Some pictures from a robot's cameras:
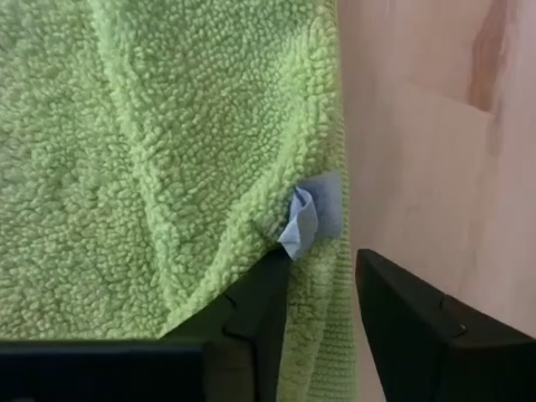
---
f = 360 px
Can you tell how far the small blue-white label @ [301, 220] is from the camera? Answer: 0.099 meters
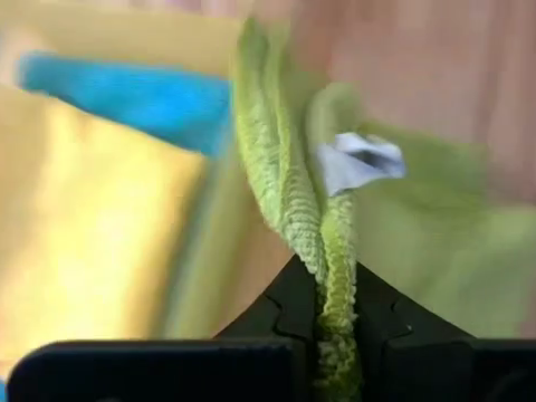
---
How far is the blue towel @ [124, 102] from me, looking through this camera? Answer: 0.209 meters
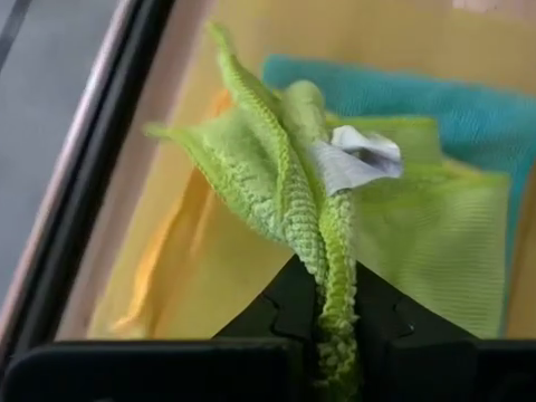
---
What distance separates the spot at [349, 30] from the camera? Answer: 0.228 meters
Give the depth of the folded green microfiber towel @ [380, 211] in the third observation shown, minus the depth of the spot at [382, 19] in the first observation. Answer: 0.022 meters
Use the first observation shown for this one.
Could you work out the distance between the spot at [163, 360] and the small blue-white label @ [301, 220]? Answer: 0.068 meters
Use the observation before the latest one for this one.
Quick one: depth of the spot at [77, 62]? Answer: 0.227 meters
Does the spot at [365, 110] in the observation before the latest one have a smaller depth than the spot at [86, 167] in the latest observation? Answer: yes
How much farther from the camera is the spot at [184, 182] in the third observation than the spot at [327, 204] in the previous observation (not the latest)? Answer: 0.137 meters
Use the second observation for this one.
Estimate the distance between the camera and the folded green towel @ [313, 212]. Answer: 0.094 meters
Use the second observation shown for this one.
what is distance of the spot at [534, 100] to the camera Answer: 0.175 meters
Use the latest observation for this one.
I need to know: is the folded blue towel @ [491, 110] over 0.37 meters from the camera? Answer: no
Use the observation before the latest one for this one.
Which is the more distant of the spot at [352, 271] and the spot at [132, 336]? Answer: the spot at [132, 336]
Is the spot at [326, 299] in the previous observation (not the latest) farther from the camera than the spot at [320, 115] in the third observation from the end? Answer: no
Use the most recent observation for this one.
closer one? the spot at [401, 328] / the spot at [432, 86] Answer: the spot at [401, 328]
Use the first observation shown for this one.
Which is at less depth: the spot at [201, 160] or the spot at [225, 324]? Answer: the spot at [225, 324]
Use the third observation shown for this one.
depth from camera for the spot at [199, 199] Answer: 0.198 meters
